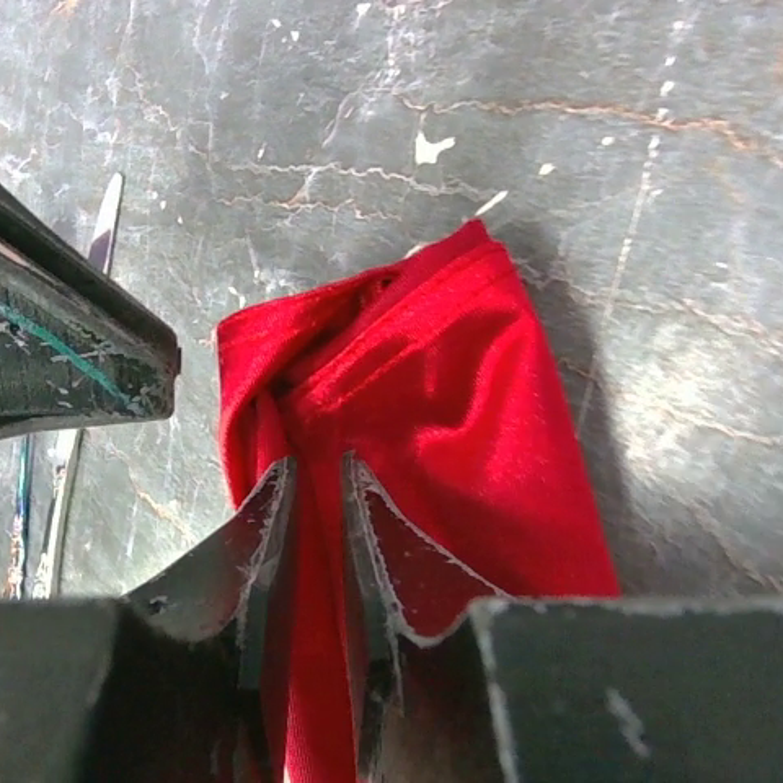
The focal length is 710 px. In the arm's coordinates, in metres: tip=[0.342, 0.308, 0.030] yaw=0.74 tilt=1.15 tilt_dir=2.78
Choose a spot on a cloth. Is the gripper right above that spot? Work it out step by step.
Cloth: at (389, 366)
Going straight down, the gripper lands at: (390, 470)
Gap right in the picture ≈ 0.008 m
Gap up in the picture ≈ 0.022 m
Picture right, in the arm's axes = (cos(yaw), sin(yaw)) = (cos(0.74), sin(0.74)) = (0.738, 0.674)
Picture up, in the arm's axes = (-sin(yaw), cos(yaw)) = (-0.674, 0.738)
Move = gap right · picture right + gap up · picture up = 0.008 · (0.738, 0.674) + 0.022 · (-0.674, 0.738) = (-0.009, 0.022) m
Goal = tip + move = (0.342, 0.308) + (-0.009, 0.022) = (0.333, 0.330) m
Length of the move = √((-0.009)² + 0.022²) = 0.024 m
Lined up (within 0.02 m)? 0.024 ≥ 0.02, so no
